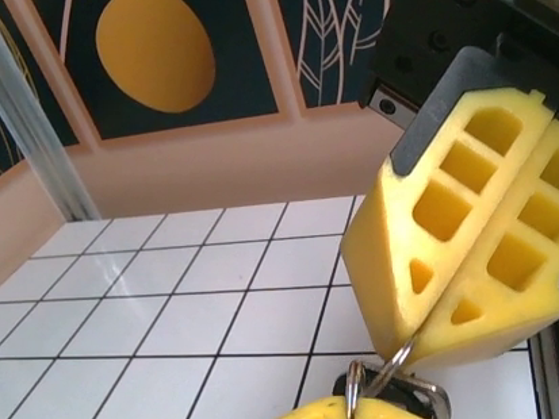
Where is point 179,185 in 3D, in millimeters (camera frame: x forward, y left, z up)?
(898, 161, 38)

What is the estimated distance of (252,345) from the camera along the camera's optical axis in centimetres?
54.2

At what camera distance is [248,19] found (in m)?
0.723

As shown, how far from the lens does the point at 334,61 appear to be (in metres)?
0.719

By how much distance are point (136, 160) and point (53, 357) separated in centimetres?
37.4

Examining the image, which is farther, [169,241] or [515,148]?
[169,241]

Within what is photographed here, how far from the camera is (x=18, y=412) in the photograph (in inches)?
21.90

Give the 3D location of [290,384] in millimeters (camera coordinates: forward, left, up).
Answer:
(483, -10, -160)

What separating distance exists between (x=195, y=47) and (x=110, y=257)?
31.7 centimetres

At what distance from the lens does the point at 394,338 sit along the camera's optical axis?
10.5 cm

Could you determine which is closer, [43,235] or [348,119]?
[348,119]

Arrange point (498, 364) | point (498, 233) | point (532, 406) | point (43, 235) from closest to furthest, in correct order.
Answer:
point (498, 233), point (532, 406), point (498, 364), point (43, 235)

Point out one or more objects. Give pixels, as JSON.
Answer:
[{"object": "keyring", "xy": [378, 379]}]

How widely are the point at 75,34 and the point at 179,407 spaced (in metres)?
0.569

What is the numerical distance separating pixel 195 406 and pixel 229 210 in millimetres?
359

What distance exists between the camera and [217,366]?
53.0 cm

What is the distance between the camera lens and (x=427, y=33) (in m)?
0.144

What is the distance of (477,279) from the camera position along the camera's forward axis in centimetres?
10.6
